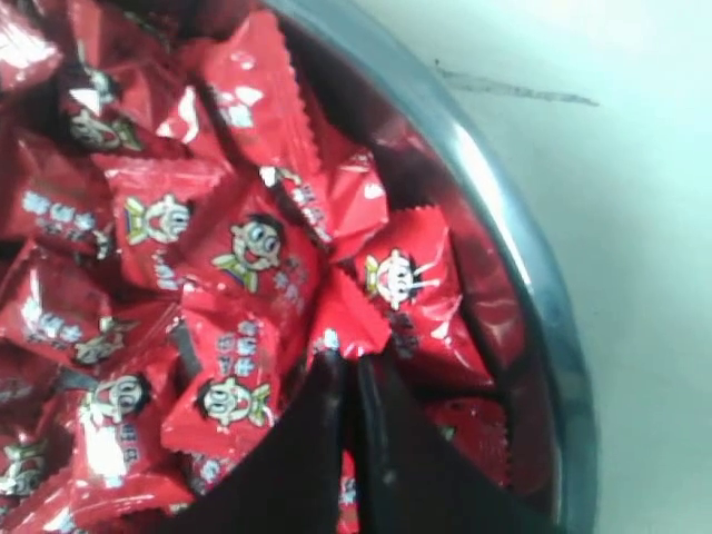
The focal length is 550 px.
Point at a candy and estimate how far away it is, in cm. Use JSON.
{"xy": [406, 273], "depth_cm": 11.9}
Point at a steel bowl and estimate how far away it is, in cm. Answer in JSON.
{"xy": [382, 95], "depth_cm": 9.5}
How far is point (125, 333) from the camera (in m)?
0.131
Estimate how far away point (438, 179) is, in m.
0.102
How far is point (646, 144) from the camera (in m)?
0.131
